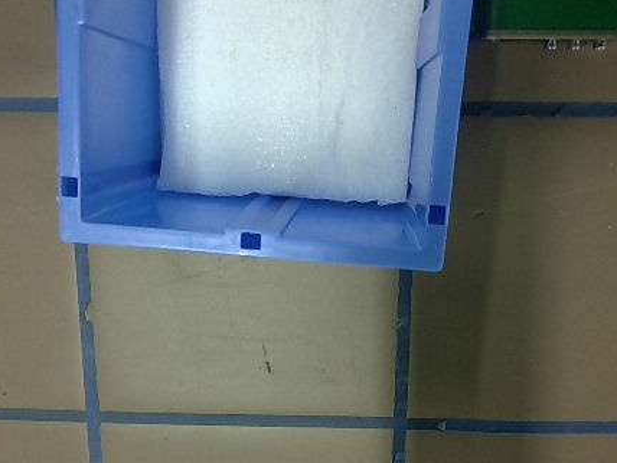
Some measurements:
real distance the spot at pixel [519, 303] to the spot at pixel [297, 101]: 8.6 in
the spot at pixel [456, 260] depth (from camera): 19.0 in
the spot at pixel [193, 106] depth (from camera): 17.4 in
